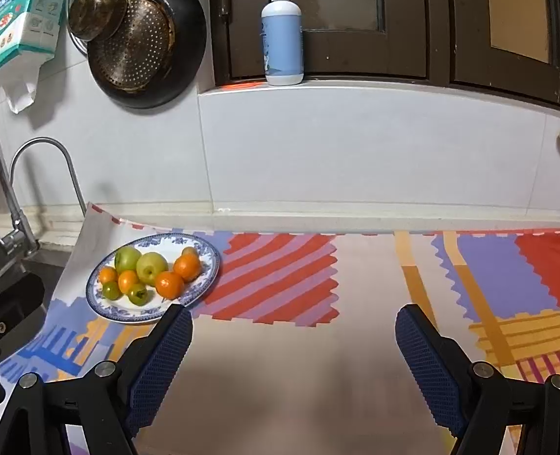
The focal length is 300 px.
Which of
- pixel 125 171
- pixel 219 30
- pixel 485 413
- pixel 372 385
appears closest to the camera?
pixel 485 413

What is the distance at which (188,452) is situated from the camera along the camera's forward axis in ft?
0.685

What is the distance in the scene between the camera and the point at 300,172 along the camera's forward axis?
0.477 m

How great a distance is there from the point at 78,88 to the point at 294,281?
1.772ft

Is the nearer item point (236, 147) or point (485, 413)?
point (485, 413)

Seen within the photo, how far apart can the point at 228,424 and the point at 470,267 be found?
40.3 cm

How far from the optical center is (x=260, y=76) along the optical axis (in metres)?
0.471

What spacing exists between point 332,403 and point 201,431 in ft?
0.423

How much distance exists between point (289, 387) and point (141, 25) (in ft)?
1.675

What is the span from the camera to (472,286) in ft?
1.210

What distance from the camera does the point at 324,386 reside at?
0.271m

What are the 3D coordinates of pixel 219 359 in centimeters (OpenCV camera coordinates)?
(-6.8, 14.7, 30.8)

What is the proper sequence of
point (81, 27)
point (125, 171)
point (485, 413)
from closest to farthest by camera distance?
1. point (485, 413)
2. point (81, 27)
3. point (125, 171)

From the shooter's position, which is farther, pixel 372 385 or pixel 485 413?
pixel 372 385

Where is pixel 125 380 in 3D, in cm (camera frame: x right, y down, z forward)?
(-4.3, 4.2, 6.8)

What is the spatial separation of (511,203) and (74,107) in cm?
86.2

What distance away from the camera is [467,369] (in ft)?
0.222

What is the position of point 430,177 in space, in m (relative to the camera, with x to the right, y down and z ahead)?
(0.245, -0.081, 0.444)

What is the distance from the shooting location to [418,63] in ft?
1.359

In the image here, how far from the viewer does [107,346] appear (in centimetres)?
31.8

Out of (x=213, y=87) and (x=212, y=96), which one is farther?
(x=213, y=87)

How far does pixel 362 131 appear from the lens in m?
0.428

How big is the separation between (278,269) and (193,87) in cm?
31.4
